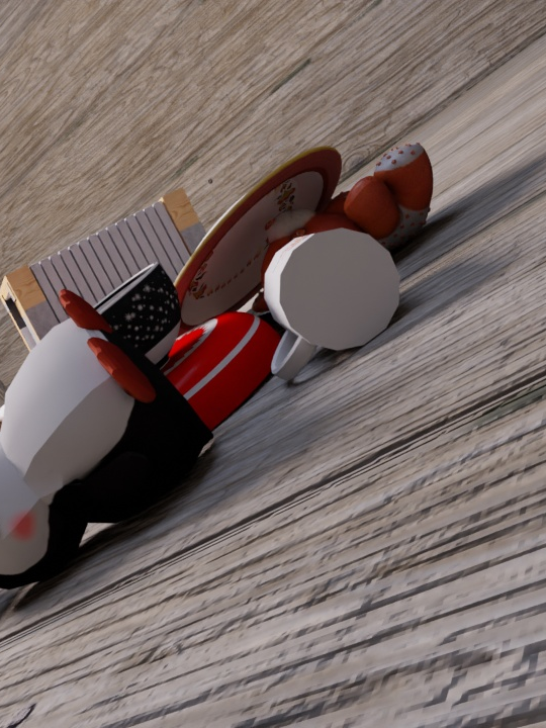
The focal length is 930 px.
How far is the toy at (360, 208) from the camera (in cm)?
81.7
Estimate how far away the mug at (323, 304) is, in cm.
61.7
